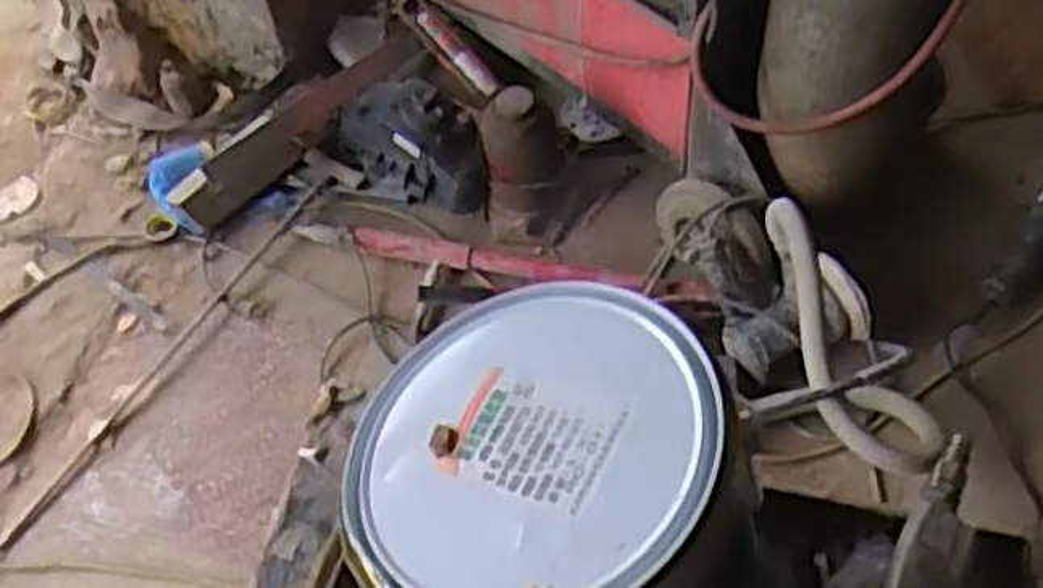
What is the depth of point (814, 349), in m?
1.364
